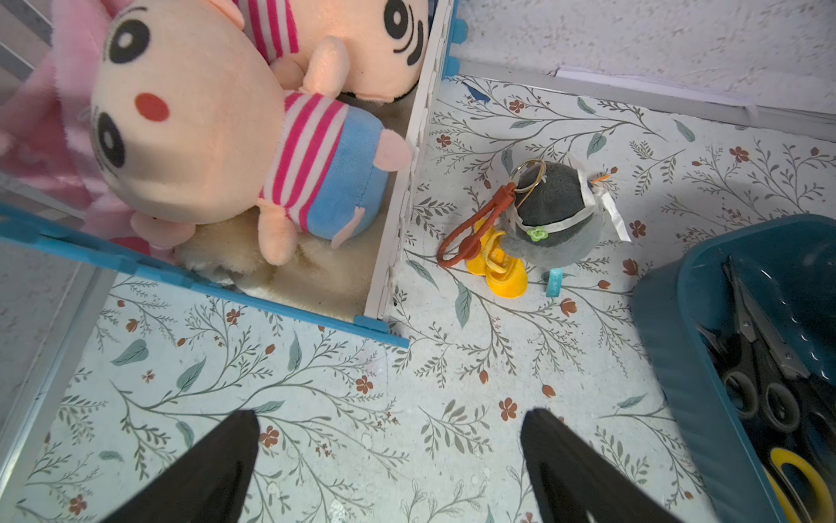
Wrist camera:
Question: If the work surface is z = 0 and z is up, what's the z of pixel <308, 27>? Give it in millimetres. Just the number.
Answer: 121

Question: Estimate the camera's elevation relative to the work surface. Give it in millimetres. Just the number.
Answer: 273

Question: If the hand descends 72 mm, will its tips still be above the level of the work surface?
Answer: yes

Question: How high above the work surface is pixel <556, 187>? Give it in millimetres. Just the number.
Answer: 77

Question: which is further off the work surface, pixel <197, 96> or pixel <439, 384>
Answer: pixel <197, 96>

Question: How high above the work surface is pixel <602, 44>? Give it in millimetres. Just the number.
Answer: 17

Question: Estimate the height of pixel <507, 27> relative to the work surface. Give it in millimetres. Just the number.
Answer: 20

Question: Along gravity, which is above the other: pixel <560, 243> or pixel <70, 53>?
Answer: pixel <70, 53>

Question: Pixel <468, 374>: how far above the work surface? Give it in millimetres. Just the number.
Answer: 0

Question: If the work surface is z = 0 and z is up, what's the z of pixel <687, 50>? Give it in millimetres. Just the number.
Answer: 21

